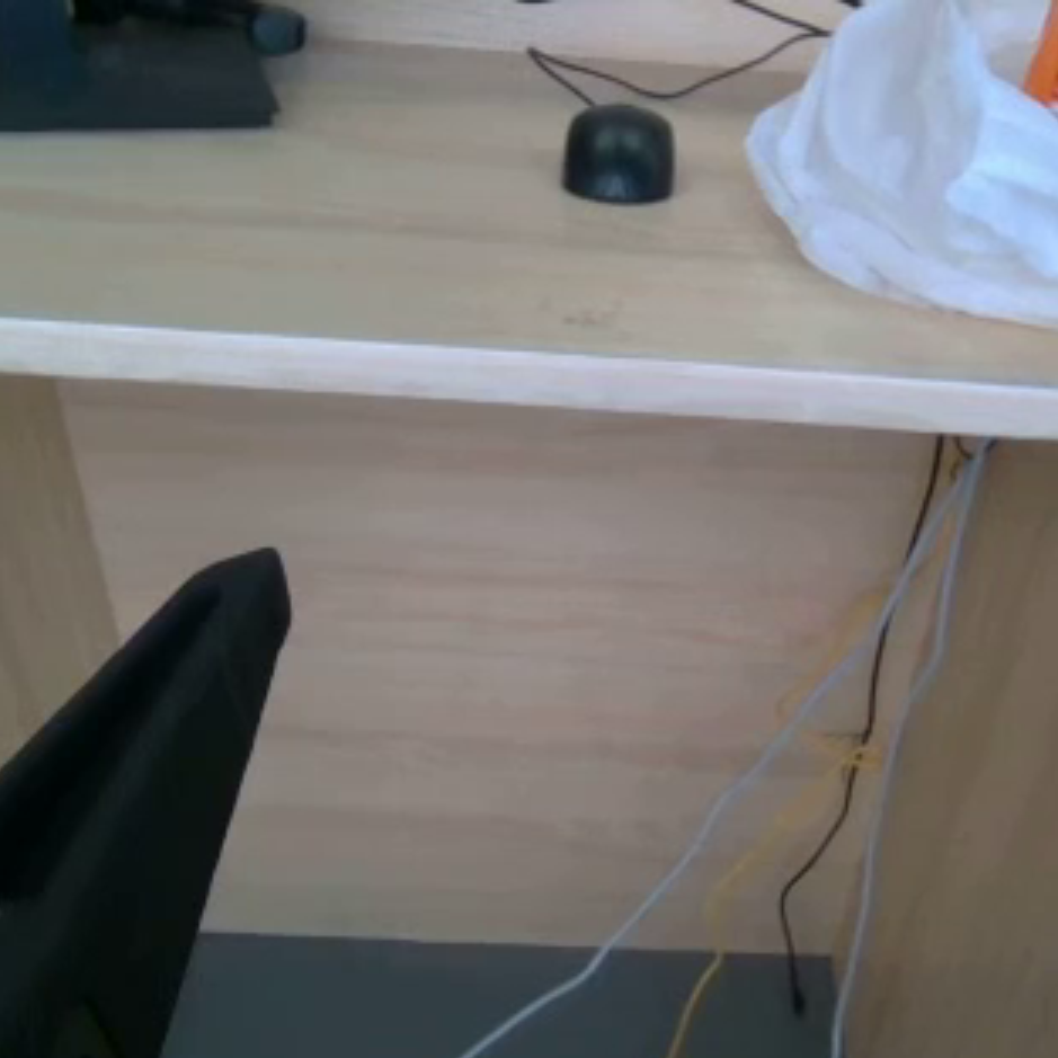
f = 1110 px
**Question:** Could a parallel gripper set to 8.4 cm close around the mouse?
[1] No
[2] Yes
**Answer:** [2] Yes

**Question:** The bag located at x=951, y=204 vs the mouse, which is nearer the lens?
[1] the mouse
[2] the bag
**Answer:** [2] the bag

